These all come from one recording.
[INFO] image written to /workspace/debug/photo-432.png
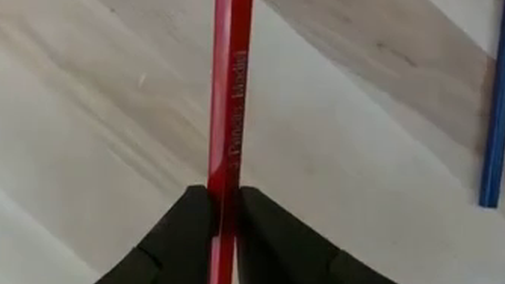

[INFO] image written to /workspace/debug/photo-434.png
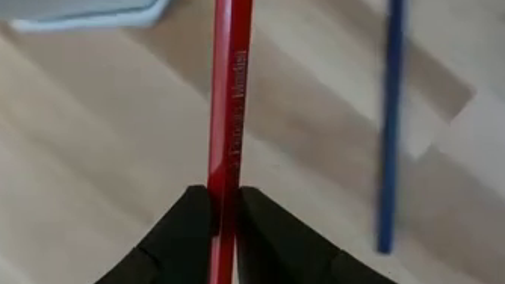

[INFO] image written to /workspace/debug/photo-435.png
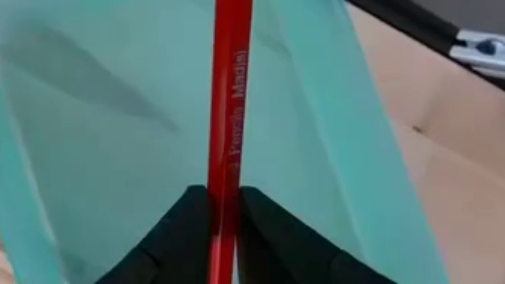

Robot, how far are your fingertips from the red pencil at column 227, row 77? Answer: 1.3 inches, roughly.
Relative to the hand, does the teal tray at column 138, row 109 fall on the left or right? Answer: Easy: left.
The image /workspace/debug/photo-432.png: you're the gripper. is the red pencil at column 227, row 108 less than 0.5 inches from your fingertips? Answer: No
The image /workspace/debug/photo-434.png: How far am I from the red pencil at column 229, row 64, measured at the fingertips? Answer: About 1.4 inches straight-line.
